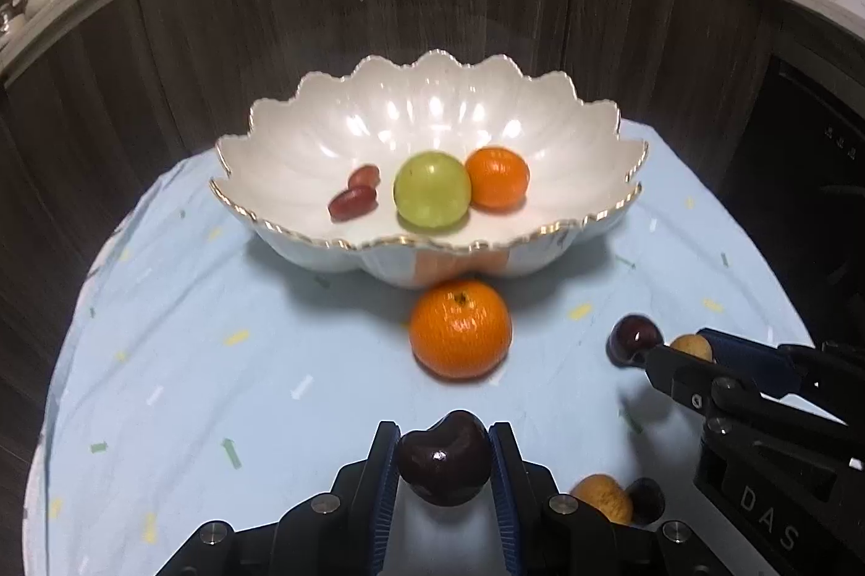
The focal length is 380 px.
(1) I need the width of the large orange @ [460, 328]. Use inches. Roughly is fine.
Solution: 2 in
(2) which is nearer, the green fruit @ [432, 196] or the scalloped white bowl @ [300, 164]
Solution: The green fruit
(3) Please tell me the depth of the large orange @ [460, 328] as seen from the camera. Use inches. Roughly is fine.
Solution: 6 in
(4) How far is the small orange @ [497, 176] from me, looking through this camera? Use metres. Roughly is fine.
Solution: 0.22 m
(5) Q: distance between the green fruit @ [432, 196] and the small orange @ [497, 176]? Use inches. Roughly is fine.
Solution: 2 in
